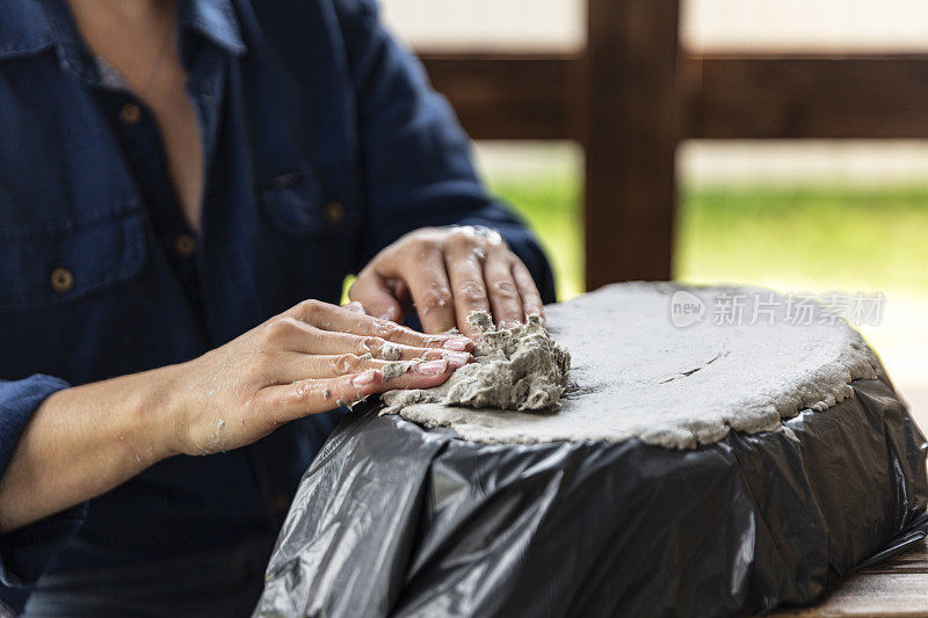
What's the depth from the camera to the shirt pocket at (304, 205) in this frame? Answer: 89.7 cm
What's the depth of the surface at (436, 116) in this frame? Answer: 94.8 cm
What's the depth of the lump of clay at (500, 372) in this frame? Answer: 66.5 cm
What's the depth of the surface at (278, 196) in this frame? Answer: 88.3 cm
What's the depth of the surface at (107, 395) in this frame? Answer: 71.4 cm
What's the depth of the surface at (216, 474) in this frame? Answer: 85.4 cm
